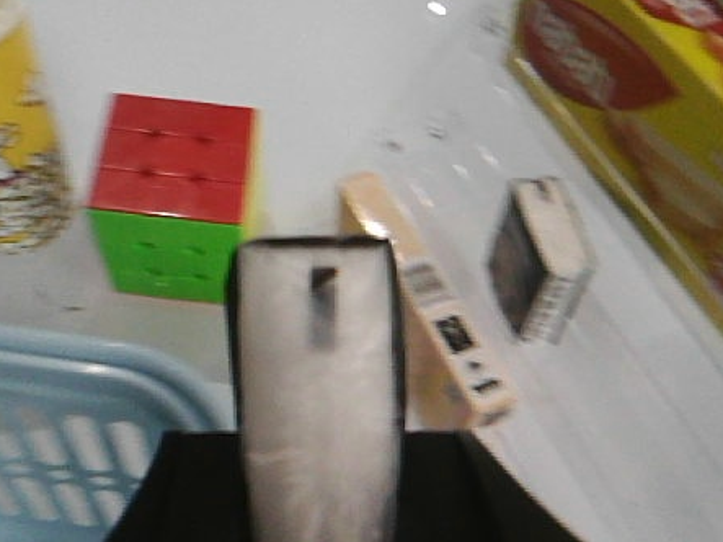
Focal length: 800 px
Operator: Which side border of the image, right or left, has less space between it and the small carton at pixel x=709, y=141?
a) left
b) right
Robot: b
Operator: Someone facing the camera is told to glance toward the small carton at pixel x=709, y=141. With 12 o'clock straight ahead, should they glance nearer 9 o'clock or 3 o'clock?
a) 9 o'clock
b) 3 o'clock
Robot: a
